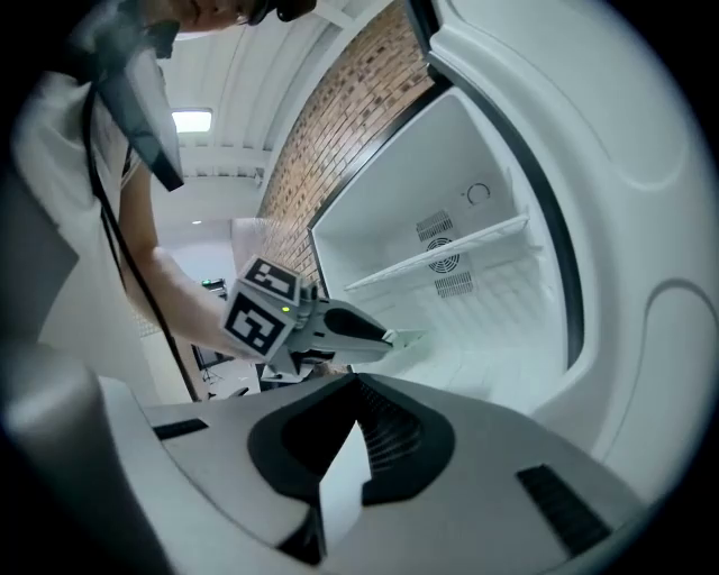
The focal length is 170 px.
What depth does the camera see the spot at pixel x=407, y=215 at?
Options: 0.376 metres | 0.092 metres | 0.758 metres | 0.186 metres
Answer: 0.376 metres
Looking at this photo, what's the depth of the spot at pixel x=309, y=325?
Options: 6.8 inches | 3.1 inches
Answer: 6.8 inches
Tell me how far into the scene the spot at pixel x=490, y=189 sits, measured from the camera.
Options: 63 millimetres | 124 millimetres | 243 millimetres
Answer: 243 millimetres
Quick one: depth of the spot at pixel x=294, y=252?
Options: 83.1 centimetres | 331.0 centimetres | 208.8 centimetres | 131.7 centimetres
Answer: 131.7 centimetres
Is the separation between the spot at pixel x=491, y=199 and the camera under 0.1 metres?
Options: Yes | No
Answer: No
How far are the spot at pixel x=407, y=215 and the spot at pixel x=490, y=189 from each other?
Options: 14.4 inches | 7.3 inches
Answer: 7.3 inches
